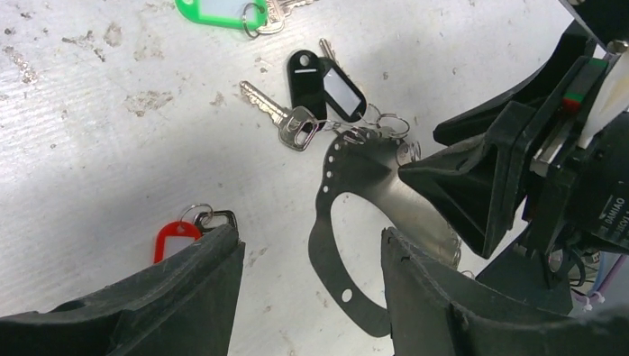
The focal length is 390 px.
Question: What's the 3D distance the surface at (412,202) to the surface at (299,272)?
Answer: around 0.106 m

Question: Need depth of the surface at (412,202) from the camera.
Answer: around 0.292 m

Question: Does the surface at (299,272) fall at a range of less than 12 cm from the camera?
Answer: no

